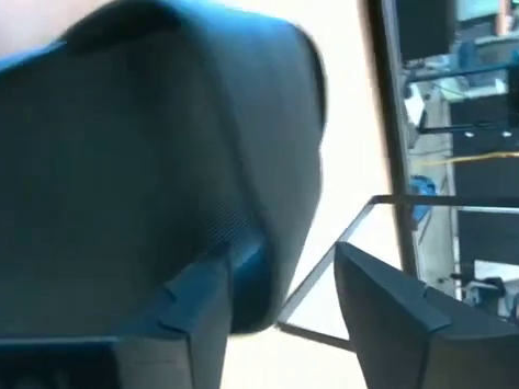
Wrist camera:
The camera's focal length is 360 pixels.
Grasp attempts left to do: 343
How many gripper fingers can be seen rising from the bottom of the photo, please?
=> Two gripper fingers can be seen.
Determine the axial distance between the fingertips and the point at column 106, row 164. Measure in cm. Answer in JSON.
=> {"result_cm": 1.2}
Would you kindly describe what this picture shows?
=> A large, blurry dark blue-grey object with a curved edge is close to the camera over a pale surface, with dark gripper fingers at the bottom and a cluttered room at the right.
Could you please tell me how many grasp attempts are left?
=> There are 343 grasp attempts left.
to point at the point at column 106, row 164 how must the gripper move in left right and up down
Measure in cm. Answer in JSON. Count right and up as positive.
=> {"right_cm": -5.8, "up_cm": 2.6}
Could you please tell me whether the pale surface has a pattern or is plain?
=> Plain, with no obvious pattern
